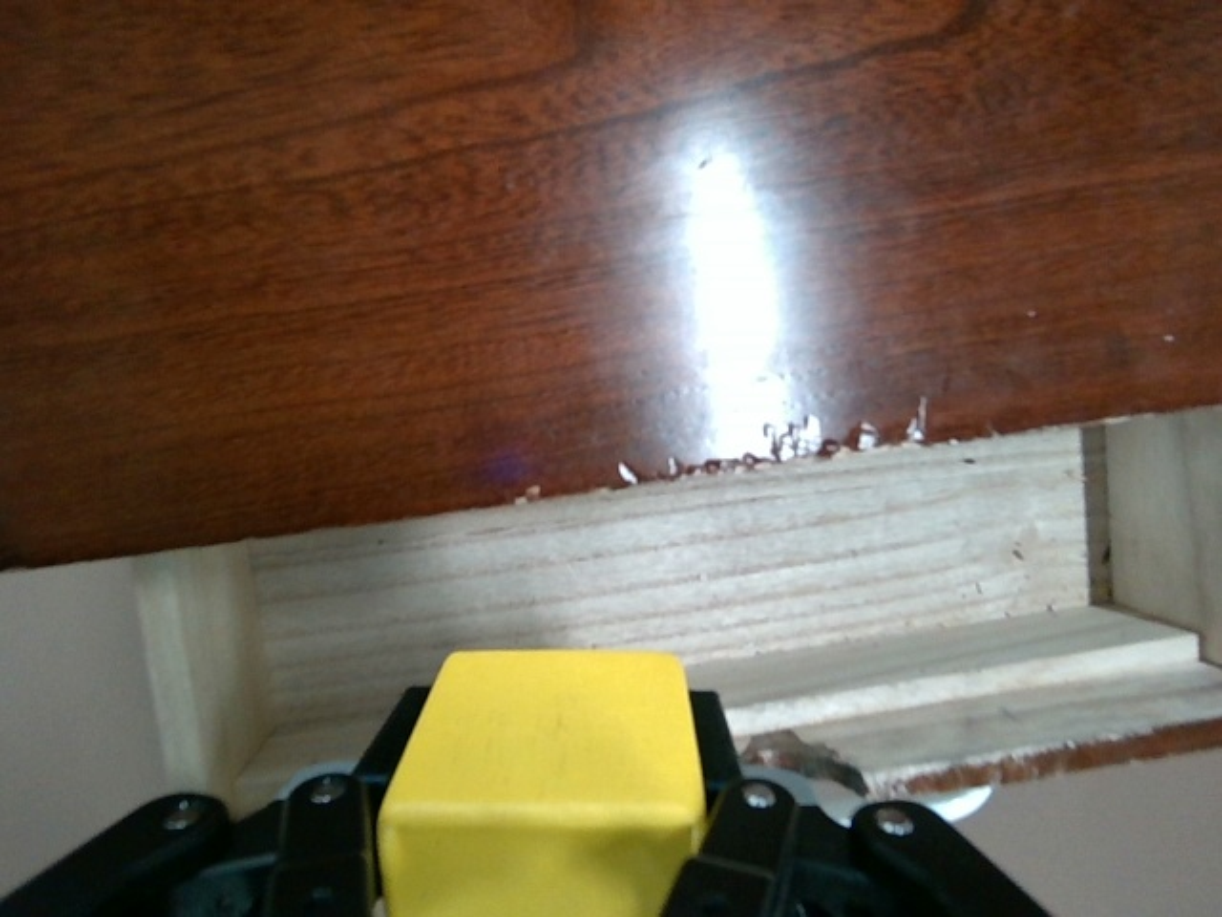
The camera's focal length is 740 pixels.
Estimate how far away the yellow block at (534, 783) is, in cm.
11.7
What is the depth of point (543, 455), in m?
0.16
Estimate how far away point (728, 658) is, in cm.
25.6
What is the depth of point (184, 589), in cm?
19.5
